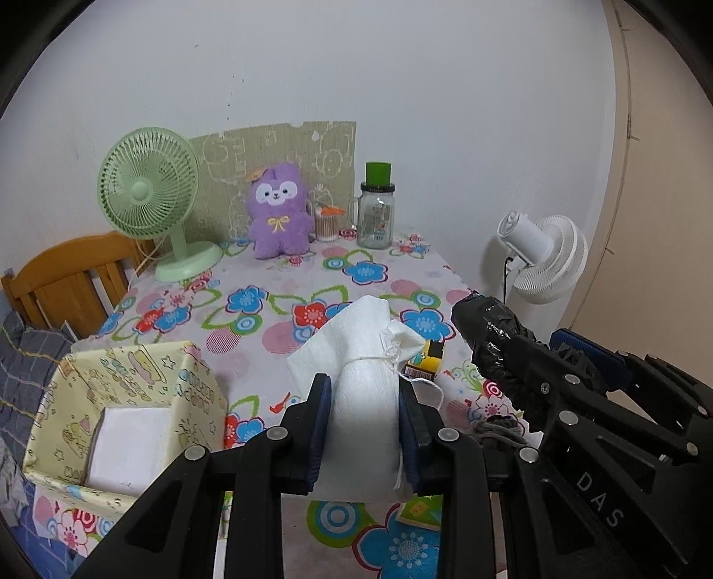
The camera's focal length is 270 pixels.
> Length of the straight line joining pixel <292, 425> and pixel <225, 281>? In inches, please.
approx. 18.5in
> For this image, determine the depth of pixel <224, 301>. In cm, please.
approx. 42.7cm
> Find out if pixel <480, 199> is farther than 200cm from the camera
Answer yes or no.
no
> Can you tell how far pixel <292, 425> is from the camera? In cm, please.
approx. 8.3cm
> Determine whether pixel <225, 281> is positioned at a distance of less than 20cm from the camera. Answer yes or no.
no
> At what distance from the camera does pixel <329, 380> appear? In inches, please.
approx. 4.4in
